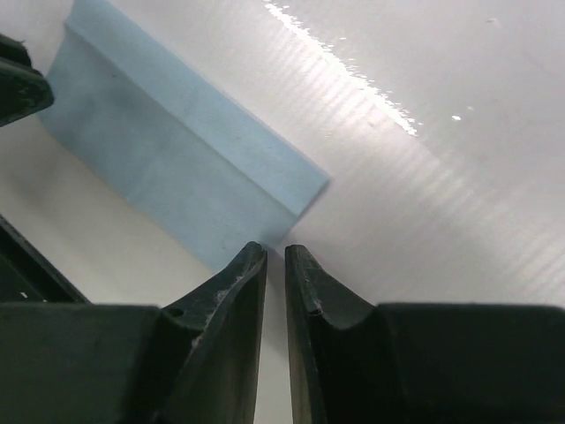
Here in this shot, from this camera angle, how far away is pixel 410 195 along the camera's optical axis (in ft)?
0.47

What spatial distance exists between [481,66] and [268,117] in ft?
0.28

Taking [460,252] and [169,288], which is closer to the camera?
[460,252]

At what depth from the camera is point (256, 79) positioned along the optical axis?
146mm

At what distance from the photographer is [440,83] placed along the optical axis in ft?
0.44

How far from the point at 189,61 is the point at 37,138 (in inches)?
3.54

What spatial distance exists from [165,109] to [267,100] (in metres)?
0.05

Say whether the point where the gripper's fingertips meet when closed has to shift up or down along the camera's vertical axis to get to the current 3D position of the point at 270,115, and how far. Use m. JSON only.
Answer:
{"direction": "up", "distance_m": 0.059}

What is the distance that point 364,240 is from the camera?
15.0 centimetres

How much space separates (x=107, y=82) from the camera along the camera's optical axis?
0.516ft

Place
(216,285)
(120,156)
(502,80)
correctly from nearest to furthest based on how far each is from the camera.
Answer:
(216,285) → (502,80) → (120,156)

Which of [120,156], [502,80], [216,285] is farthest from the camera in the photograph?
[120,156]

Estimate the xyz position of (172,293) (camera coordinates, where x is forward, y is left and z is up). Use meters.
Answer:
(0.172, 0.055, -0.042)

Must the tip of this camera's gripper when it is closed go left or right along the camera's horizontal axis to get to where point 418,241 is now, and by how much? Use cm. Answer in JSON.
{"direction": "right", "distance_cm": 6.0}

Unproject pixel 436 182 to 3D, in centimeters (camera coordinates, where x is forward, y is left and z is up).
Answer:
(14.1, -6.3, 1.1)

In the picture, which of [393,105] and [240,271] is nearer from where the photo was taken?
[240,271]

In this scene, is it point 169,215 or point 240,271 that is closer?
point 240,271

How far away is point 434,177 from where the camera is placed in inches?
5.53

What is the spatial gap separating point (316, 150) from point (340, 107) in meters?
0.02

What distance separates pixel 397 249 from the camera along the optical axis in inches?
5.82

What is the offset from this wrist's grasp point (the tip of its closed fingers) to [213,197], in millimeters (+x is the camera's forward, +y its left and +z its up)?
(9, 30, 24)

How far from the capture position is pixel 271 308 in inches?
6.44

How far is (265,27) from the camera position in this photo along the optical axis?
0.14 m

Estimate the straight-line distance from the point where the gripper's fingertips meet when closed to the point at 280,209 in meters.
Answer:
0.02

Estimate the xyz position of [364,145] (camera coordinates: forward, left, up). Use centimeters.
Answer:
(14.3, -3.4, 2.7)

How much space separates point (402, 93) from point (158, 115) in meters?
0.11
